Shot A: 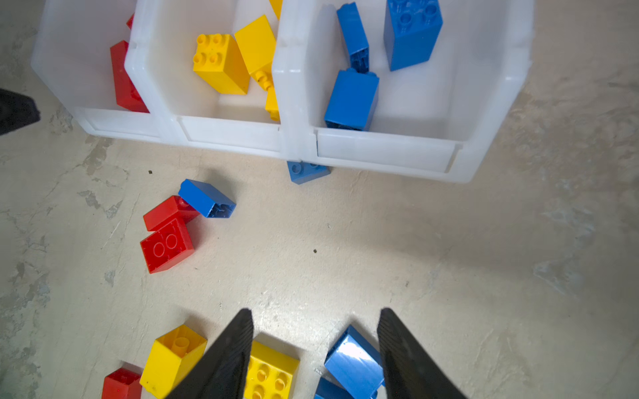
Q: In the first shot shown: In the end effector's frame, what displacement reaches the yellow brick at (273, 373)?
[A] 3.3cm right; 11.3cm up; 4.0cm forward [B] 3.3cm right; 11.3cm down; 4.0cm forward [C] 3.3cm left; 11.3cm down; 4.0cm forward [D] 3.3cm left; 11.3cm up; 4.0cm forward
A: C
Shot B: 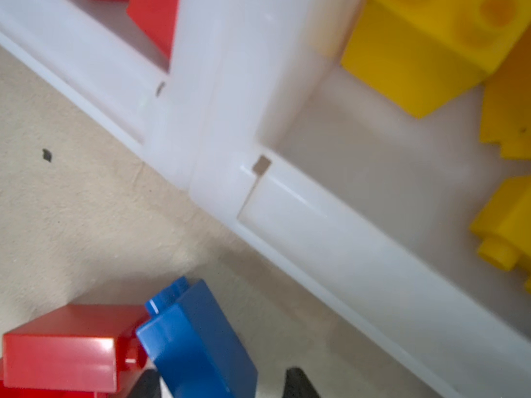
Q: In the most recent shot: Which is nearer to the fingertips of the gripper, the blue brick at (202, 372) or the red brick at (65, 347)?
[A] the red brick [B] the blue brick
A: B
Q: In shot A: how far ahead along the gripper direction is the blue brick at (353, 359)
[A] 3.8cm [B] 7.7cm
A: A
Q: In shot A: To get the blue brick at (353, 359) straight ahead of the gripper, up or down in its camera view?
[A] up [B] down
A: B
